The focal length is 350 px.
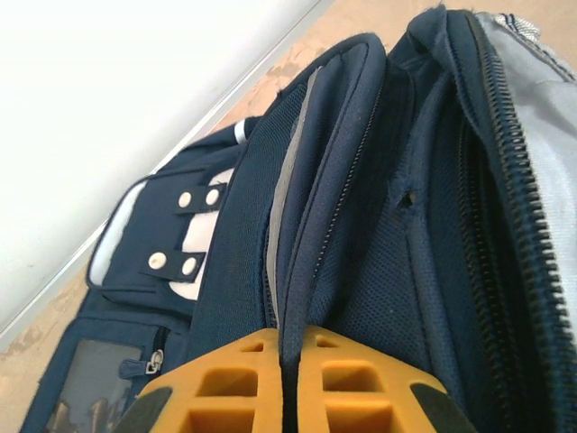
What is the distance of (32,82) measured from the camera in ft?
1.223

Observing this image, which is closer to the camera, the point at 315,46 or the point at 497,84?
the point at 497,84

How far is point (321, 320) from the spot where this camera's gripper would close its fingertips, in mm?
11

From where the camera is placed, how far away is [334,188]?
0.280ft

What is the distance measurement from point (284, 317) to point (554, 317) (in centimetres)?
5.1

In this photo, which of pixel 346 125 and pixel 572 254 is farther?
pixel 346 125

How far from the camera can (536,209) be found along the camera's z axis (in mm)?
67

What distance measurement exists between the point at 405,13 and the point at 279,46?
172 millimetres

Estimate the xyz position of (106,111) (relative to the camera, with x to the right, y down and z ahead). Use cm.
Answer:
(-22.5, -13.0, 44.1)

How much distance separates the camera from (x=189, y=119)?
21.04 inches

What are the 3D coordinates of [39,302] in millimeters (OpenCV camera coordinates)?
(-298, 107, 422)

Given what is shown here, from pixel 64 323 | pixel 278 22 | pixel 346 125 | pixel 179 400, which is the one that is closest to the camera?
pixel 179 400

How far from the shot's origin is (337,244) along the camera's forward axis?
0.304 feet

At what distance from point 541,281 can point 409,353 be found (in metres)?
0.030

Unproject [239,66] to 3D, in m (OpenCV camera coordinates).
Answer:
(-0.071, -0.232, 0.549)

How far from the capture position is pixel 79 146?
1.442 feet

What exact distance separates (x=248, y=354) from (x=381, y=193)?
5.5cm

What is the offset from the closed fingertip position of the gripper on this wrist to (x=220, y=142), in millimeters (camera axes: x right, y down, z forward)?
(-66, -106, 262)

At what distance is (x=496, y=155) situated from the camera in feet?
0.242

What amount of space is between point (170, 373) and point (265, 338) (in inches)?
0.90

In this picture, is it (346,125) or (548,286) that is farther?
(346,125)

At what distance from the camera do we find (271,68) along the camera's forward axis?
0.479 metres

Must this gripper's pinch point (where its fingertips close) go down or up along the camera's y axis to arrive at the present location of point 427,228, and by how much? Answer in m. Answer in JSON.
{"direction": "up", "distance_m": 0.031}

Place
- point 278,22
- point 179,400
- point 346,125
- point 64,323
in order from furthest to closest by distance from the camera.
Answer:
1. point 278,22
2. point 64,323
3. point 346,125
4. point 179,400

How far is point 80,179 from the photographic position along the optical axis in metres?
0.461

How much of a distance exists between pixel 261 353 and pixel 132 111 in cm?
46.8

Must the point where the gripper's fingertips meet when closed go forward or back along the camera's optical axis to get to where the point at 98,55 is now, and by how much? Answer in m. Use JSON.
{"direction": "forward", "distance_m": 0.310}
